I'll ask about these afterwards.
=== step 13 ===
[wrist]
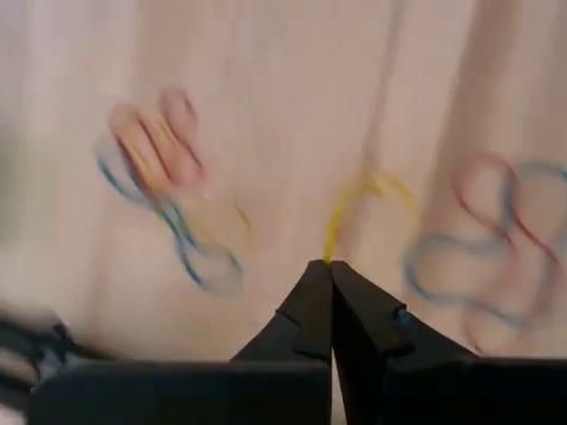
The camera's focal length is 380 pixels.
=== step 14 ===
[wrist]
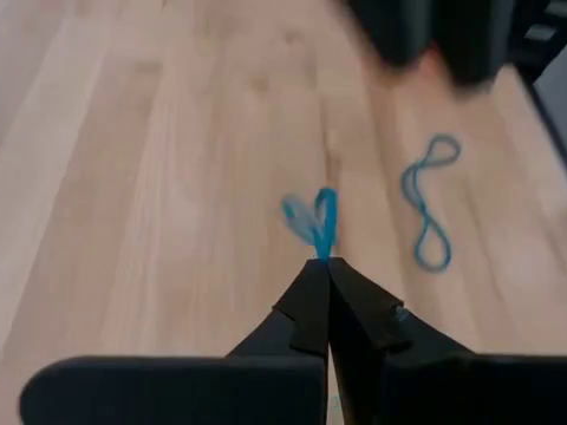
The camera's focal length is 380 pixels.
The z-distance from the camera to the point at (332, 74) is 14.4 inches.
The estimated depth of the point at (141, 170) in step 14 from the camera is 10.8 inches.
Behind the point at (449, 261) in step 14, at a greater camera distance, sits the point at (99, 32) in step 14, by 2.8 inches.
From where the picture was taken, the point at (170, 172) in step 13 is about 11.9 inches away.
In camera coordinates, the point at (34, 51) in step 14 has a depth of 12.6 inches.
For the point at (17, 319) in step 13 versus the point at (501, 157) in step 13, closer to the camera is the point at (501, 157) in step 13.
